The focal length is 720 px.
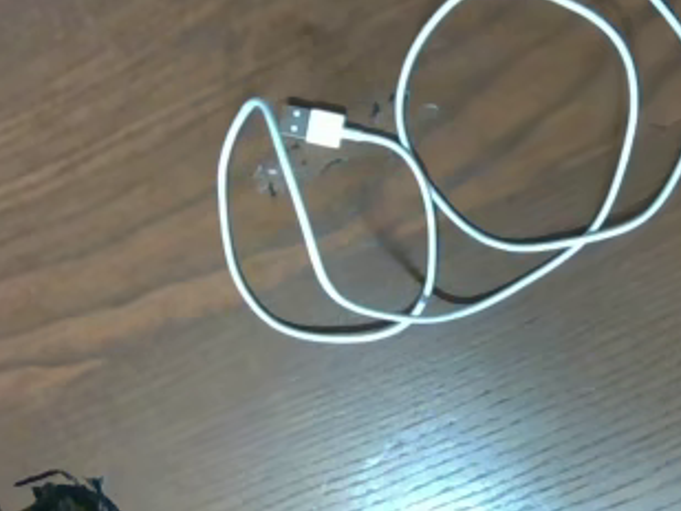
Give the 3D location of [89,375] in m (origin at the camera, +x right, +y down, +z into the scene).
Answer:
(-0.111, 0.054, 0.338)

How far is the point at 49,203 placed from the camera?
0.333 m

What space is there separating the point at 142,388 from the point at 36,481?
0.072 meters

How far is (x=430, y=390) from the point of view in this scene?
0.985ft

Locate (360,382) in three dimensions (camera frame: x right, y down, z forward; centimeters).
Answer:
(0.9, 5.5, 30.7)

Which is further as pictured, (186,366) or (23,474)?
(23,474)

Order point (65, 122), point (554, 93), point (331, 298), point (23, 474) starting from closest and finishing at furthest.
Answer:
point (554, 93), point (331, 298), point (65, 122), point (23, 474)

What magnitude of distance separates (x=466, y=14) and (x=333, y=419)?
17.7 centimetres

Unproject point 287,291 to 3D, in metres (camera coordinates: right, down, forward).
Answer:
(-0.021, 0.016, 0.311)

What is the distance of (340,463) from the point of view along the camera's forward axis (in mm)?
313

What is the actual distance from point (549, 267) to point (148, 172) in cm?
17.4

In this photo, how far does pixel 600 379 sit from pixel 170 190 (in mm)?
198

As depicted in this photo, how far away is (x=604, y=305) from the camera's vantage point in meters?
0.279

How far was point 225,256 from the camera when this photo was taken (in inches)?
12.43

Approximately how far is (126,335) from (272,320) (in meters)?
0.068

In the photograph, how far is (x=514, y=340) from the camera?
289 millimetres

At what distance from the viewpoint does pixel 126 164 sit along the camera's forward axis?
1.059ft

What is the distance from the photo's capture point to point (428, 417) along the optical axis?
0.990 ft

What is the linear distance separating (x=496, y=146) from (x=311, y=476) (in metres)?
0.164

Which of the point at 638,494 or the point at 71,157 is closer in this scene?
the point at 638,494

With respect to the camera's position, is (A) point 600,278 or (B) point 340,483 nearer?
(A) point 600,278

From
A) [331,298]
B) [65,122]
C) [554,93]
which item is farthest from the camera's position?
[65,122]

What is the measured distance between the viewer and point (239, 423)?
0.323m
